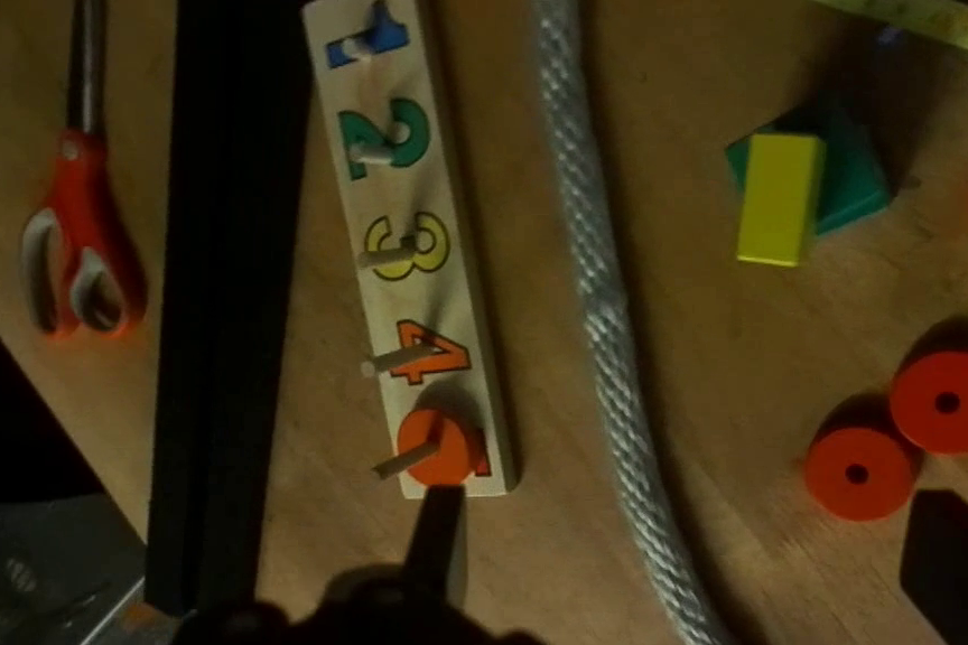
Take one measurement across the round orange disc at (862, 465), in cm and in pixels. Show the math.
Physical size ≈ 3.3 cm
Opposite edges: (845, 517), (874, 430)
Size in pixels = √((874 − 845)² + (517 − 430)²) = 92 px
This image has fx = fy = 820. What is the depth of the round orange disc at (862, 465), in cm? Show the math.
Distance = focal length × physical size / size in pixels = 820 × 3.3 / 92 = 29.4 cm
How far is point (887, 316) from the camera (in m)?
0.281
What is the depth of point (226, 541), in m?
0.435
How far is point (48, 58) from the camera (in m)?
0.419
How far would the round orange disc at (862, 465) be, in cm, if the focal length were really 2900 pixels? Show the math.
Distance = focal length × physical size / size in pixels = 2900 × 3.3 / 92 = 104.0 cm
